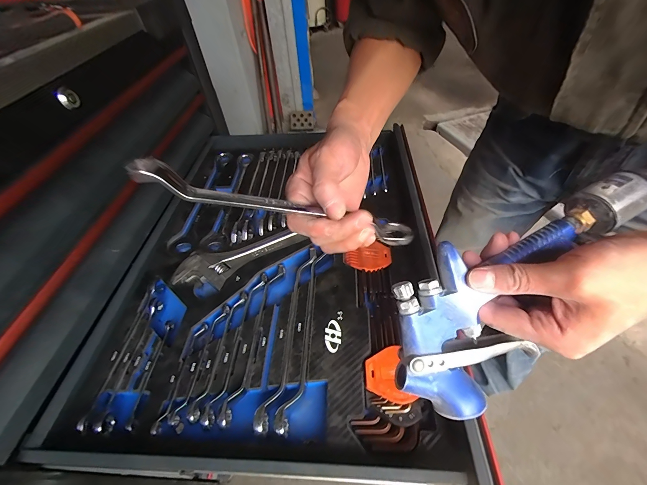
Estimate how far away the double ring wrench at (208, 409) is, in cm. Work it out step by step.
Edges: (267, 276), (207, 428)
Real size parallel to the image plane: about 20.4 cm
Size in the image = sqrt((267 - 207)^2 + (428 - 276)^2) = 163 px
Focal length: about 280 px
Depth = focal length * real size / size in the image = 280 * 20.4 / 163 = 35.0 cm
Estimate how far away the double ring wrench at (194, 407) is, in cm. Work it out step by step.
Edges: (246, 293), (191, 422)
Real size parallel to the image plane: about 17.0 cm
Size in the image = sqrt((246 - 191)^2 + (422 - 293)^2) = 140 px
Depth = focal length * real size / size in the image = 280 * 17.0 / 140 = 34.0 cm
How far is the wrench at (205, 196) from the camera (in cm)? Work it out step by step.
Edges: (125, 167), (409, 243)
Real size parallel to the image plane: about 24.6 cm
Size in the image = sqrt((409 - 125)^2 + (243 - 167)^2) = 294 px
Depth = focal length * real size / size in the image = 280 * 24.6 / 294 = 23.4 cm
